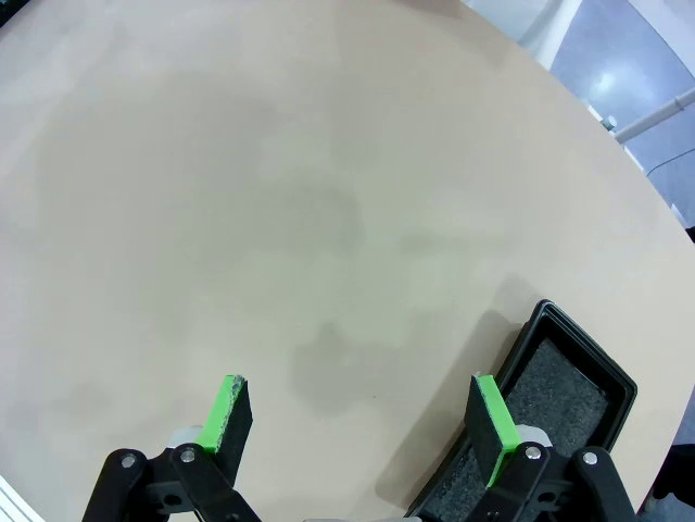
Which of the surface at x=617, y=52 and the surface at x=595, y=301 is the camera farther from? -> surface at x=617, y=52
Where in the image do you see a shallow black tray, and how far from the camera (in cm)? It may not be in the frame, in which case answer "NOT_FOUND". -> x=565, y=376, 26.7 cm
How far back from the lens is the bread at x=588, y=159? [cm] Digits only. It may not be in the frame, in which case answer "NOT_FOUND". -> NOT_FOUND
